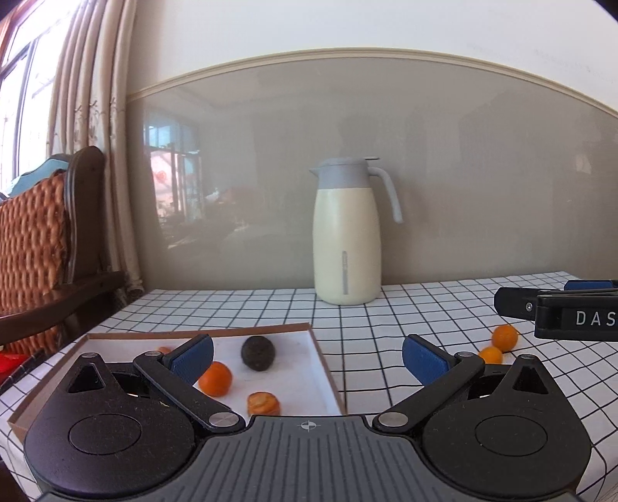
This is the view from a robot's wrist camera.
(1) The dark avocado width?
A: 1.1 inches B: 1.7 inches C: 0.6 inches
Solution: B
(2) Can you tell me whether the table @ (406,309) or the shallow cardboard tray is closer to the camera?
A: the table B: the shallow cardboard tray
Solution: B
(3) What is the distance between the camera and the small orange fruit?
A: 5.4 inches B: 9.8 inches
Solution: B
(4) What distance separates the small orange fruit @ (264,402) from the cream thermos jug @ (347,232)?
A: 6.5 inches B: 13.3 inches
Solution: B
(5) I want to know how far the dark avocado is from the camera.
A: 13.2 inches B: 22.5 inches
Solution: A
